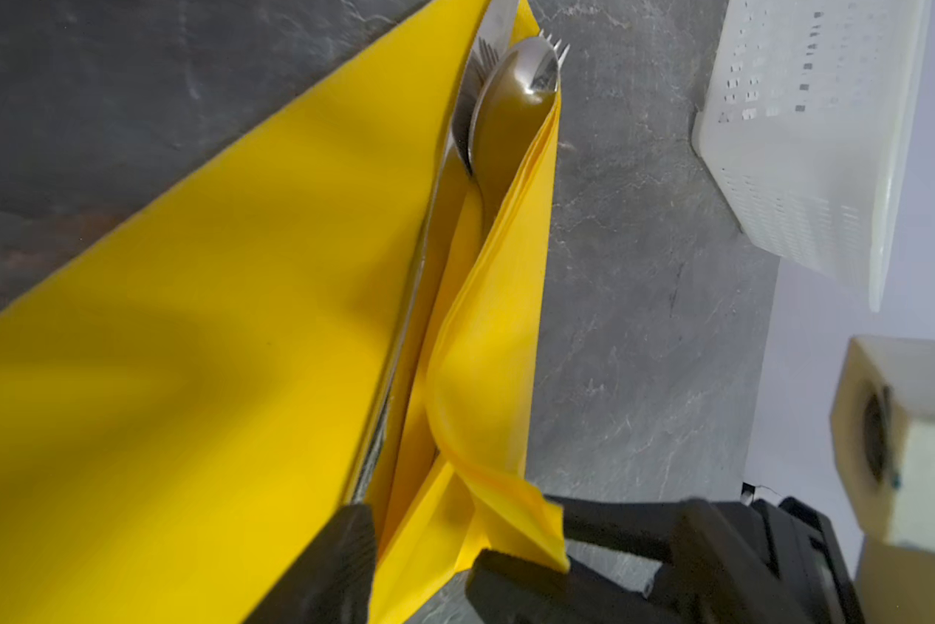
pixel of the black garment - Not in the image
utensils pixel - (513, 105)
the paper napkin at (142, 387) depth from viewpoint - 10 cm
